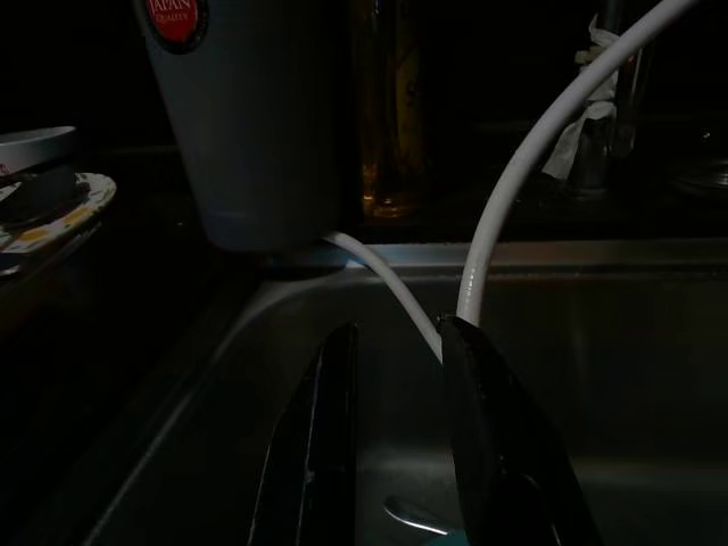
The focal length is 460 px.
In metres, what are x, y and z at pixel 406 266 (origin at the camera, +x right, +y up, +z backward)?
(0.032, -0.003, -0.341)

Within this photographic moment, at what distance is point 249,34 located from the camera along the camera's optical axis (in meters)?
0.260

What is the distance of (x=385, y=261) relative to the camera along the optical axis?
34.2 cm

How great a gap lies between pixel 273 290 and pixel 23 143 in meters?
0.258

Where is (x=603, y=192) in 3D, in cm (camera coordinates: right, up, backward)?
(18.1, 5.3, -34.4)

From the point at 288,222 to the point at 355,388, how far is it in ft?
0.808

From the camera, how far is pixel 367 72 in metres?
0.307

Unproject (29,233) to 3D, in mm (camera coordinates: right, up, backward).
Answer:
(-179, 15, -244)

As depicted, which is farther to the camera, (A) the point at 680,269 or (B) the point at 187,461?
(A) the point at 680,269

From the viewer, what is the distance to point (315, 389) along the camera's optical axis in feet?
0.263

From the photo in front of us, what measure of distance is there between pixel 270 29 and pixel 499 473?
26.7 centimetres

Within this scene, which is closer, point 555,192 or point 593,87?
point 593,87

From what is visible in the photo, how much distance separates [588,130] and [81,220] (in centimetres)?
31.9

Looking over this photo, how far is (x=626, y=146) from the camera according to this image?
0.302m

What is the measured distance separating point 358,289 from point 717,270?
0.810 ft

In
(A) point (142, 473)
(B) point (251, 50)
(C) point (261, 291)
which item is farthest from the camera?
(C) point (261, 291)

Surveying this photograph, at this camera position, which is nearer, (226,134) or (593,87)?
(593,87)

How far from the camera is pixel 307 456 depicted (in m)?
0.068

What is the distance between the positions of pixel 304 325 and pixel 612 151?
0.806 ft

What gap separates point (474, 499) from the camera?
0.240 ft

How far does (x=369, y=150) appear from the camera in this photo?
335 millimetres

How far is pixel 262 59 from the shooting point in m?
0.269

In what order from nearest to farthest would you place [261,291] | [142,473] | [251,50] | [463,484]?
1. [463,484]
2. [142,473]
3. [251,50]
4. [261,291]
